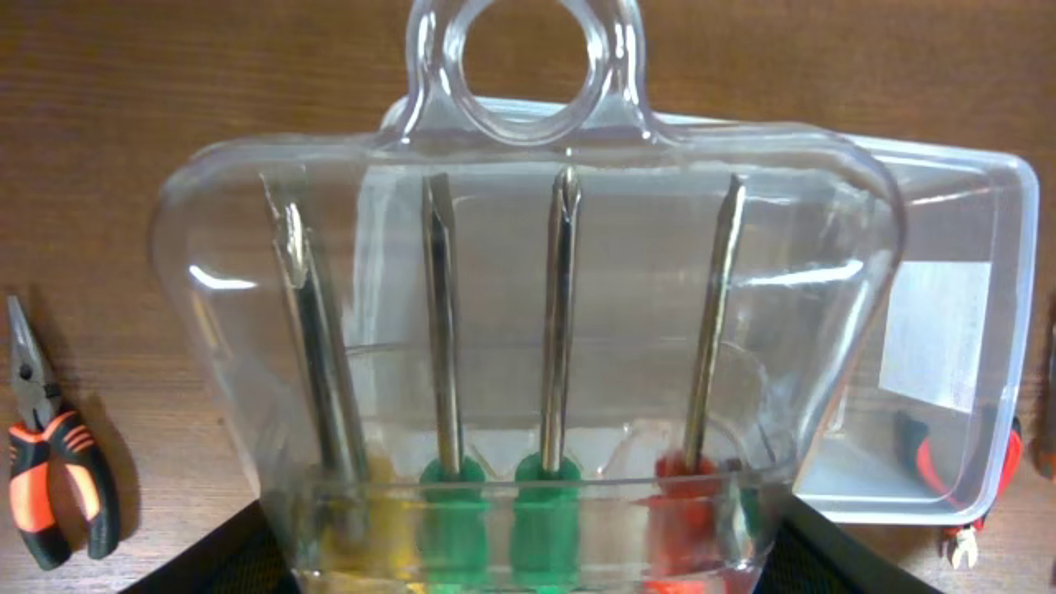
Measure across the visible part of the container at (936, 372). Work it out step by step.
True span ≈ 18.6 cm
Edge pixels: (895, 523), (950, 147)
Span in the image = √((950 − 895)² + (523 − 147)²) = 380 px
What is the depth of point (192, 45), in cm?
32.4
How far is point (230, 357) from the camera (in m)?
0.313
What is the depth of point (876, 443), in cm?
34.4
